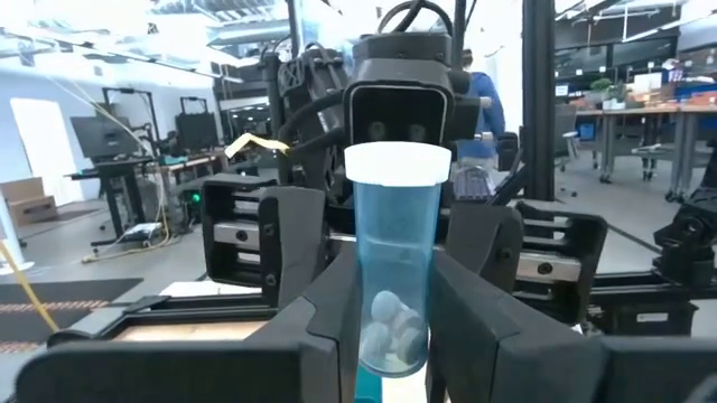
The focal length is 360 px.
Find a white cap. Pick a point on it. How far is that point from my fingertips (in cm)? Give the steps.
Where the fingertips would meet: at (394, 268), depth: about 11.0 cm
White cap: at (397, 163), depth: about 8.8 cm
Ahead = object depth - fingertip depth = 8.8 - 11.0 = -2.2 cm
Right of the fingertips: about -0.1 cm
Down from the fingertips: about -2.9 cm
Total distance = sqrt(ahead^2 + right^2 + down^2) = sqrt((-2.2)^2 + (-0.1)^2 + (-2.9)^2) = 3.6 cm
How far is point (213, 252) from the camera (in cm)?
18.1
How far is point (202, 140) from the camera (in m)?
5.05
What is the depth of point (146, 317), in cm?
64.8
